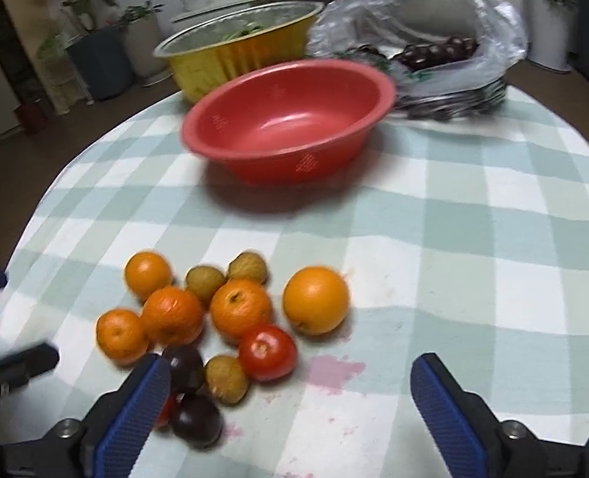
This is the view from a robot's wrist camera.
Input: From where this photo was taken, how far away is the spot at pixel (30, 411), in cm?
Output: ~18.7 centimeters.
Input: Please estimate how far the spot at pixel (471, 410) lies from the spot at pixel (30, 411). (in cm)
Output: ~28.5 centimeters.
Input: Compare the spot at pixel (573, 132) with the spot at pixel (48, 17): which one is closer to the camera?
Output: The spot at pixel (573, 132).
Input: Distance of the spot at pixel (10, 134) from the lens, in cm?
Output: ~264.7 centimeters.
